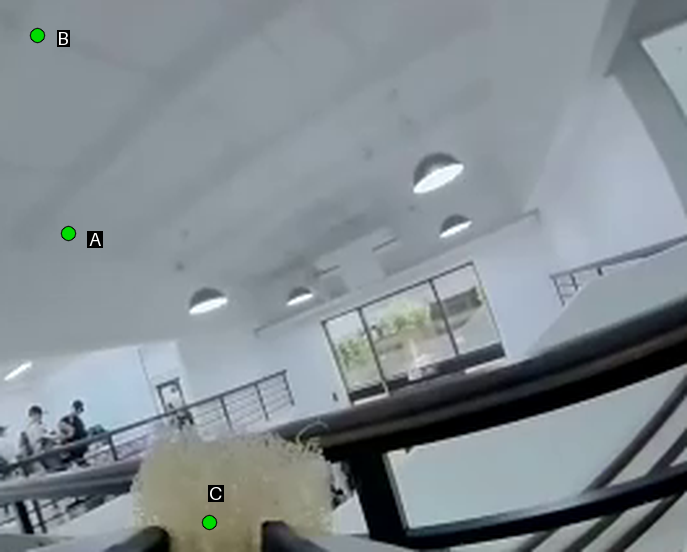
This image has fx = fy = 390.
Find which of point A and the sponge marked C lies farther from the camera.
Point A is deeper.
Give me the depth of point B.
That's 2.02 metres.
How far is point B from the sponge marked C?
I'd say 3.31 metres.
